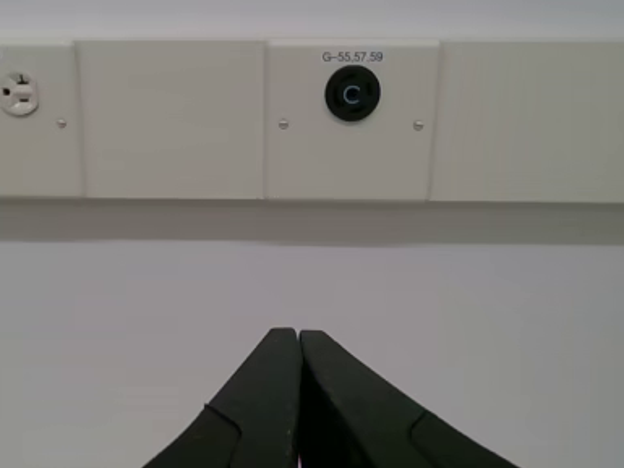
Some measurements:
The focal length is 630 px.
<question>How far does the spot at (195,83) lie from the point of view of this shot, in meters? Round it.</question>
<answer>0.45</answer>
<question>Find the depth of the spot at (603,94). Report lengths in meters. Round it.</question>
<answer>0.48</answer>
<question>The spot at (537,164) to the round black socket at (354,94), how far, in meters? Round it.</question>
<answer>0.15</answer>
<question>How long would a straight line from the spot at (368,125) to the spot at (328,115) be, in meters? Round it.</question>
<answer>0.03</answer>
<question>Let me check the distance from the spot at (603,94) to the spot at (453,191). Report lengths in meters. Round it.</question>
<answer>0.13</answer>
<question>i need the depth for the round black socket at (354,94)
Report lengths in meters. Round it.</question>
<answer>0.46</answer>
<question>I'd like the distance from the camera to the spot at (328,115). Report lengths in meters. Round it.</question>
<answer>0.46</answer>
